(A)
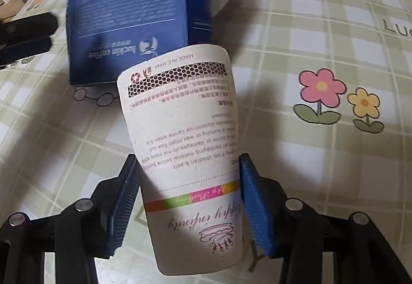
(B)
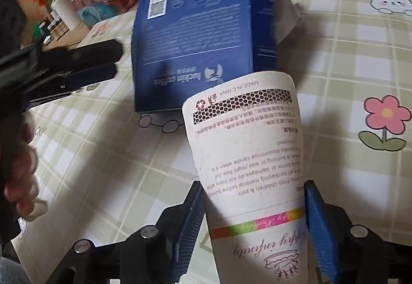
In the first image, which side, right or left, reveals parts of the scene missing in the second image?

right

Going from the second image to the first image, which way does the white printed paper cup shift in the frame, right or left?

left

